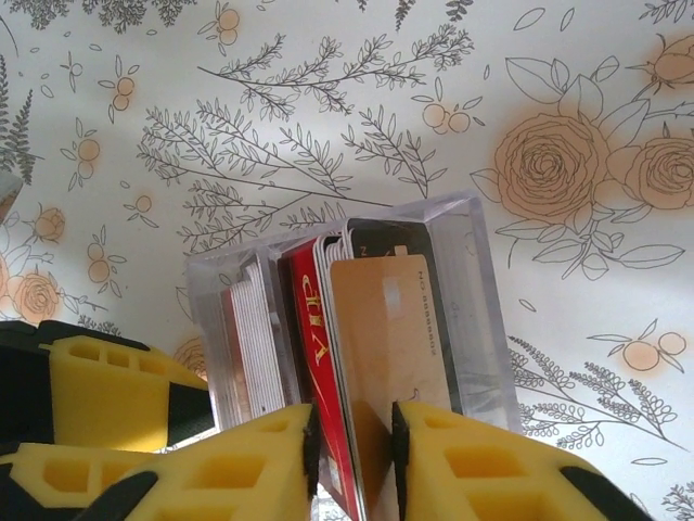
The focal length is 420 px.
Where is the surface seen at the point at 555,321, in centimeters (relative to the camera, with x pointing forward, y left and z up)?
(16.1, -7.8, -2.3)

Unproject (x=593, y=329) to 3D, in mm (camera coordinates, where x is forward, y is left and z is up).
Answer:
(157, -91, -26)

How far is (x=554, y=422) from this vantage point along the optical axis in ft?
0.53

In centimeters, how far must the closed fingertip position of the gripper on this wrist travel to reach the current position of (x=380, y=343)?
1.8

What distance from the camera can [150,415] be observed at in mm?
157

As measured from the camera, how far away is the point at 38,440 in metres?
0.14

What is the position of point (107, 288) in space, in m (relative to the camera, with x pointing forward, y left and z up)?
(0.210, 0.121, -0.014)

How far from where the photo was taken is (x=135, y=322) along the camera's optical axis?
0.21 meters

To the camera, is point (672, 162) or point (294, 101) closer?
point (672, 162)

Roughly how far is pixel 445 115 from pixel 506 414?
0.395 feet

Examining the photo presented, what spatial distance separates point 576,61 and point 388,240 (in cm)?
11.9

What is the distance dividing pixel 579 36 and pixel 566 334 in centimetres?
11.3

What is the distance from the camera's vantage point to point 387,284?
0.317ft

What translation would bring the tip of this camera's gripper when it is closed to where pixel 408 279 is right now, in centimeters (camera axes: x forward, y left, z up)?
(0.7, -1.3, 3.1)

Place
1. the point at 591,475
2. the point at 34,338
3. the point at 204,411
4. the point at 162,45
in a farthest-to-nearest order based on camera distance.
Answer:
the point at 162,45 > the point at 204,411 > the point at 34,338 > the point at 591,475

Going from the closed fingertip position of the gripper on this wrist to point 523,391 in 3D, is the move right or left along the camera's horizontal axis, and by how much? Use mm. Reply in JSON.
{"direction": "right", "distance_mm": 66}

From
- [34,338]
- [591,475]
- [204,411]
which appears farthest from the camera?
[204,411]

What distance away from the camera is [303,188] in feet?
0.60

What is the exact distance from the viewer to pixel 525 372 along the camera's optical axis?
0.536 ft

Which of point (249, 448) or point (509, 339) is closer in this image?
point (249, 448)

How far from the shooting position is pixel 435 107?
6.72 inches

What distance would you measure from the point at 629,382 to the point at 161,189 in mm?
214

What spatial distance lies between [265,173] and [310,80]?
4.5 centimetres

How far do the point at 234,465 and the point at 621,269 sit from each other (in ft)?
0.49

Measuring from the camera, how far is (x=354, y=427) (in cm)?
8.9

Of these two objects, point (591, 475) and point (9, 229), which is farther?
point (9, 229)

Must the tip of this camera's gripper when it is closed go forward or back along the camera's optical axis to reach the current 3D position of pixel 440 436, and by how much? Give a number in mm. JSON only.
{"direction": "back", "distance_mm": 21}
